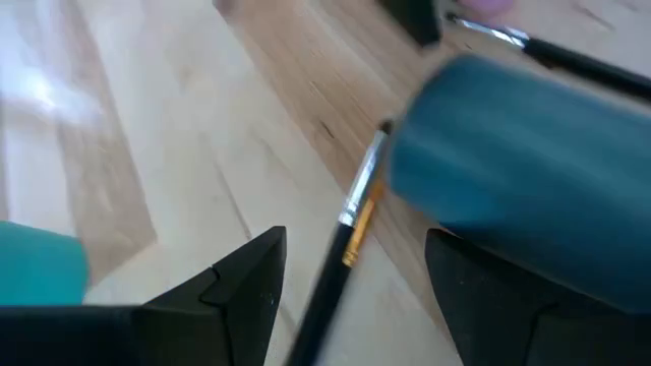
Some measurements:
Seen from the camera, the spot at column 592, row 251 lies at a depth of 7 centimetres.
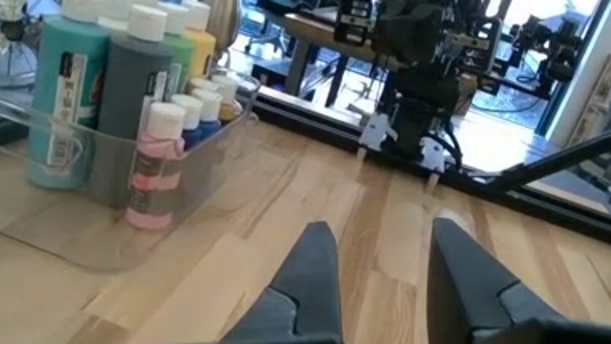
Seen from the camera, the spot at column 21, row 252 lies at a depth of 37 centimetres.
